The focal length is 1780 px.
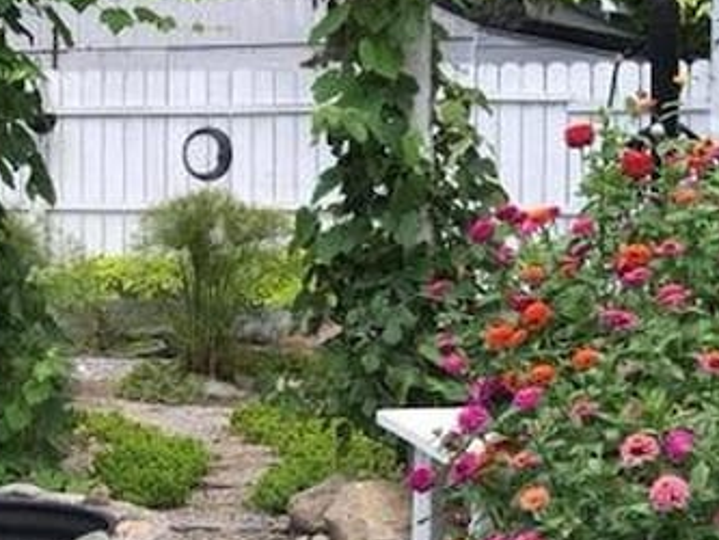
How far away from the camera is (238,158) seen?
38.0ft

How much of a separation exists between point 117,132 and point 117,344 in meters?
2.00

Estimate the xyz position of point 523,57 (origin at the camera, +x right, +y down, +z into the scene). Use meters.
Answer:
(1.65, -2.14, 18.19)

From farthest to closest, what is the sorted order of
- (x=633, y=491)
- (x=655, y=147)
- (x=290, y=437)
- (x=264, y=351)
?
(x=264, y=351), (x=290, y=437), (x=655, y=147), (x=633, y=491)

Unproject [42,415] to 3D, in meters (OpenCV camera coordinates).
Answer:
(-1.04, 0.48, 5.79)

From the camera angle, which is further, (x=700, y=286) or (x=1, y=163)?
(x=1, y=163)

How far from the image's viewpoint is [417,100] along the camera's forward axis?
603 cm

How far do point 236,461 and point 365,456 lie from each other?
1.13 m

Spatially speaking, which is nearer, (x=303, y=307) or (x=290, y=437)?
(x=303, y=307)

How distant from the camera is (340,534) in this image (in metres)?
5.52

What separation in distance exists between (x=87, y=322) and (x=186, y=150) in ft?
5.87

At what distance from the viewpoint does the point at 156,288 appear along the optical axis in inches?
402

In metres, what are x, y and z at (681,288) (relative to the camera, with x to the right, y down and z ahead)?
(0.70, 0.04, 3.92)

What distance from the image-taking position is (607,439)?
3356 mm

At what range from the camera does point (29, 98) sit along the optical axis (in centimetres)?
594

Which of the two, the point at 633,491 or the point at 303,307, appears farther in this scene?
the point at 303,307

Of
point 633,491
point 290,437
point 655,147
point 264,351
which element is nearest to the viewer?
point 633,491

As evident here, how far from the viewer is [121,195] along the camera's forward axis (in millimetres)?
11856

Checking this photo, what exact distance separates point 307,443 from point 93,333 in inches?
148

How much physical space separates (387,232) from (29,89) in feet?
4.31

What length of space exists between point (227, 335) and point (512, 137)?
2.29 m

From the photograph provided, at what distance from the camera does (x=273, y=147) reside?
11524mm

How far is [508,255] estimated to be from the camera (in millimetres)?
4685
